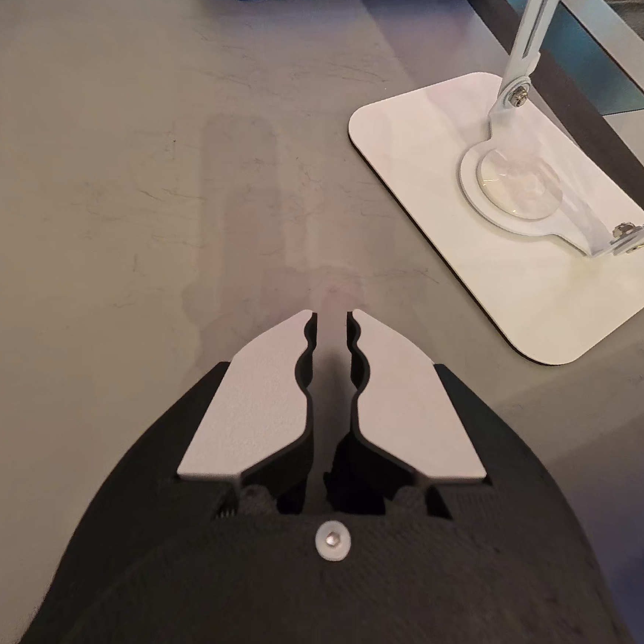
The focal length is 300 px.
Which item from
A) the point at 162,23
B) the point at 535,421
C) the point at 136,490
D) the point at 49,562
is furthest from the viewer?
the point at 162,23

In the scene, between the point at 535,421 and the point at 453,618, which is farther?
the point at 535,421

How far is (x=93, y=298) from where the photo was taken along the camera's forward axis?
0.161m

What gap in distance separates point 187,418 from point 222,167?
0.586ft

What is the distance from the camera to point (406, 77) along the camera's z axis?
0.838 ft

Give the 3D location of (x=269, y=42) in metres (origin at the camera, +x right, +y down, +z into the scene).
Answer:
(-0.041, -0.226, 0.254)

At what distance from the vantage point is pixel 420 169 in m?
0.213

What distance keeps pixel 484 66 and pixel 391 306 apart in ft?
0.863

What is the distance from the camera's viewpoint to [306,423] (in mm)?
74

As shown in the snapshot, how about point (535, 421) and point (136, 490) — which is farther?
point (535, 421)

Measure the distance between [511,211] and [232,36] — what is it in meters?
0.257

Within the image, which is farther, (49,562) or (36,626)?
(49,562)

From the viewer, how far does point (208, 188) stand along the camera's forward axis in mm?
194

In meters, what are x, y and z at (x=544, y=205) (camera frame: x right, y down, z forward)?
(0.153, -0.079, 0.200)

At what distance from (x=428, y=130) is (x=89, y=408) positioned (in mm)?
278

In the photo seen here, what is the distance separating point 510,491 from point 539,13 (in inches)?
10.68

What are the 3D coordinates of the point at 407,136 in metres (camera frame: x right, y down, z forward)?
(0.065, -0.137, 0.224)

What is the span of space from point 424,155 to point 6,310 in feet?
0.871

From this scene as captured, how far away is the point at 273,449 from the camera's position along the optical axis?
6.8 cm

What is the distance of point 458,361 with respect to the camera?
0.542ft

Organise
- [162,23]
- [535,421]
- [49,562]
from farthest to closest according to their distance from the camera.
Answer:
[162,23] → [535,421] → [49,562]

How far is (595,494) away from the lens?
5.67 inches

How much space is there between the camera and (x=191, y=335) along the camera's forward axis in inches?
6.22
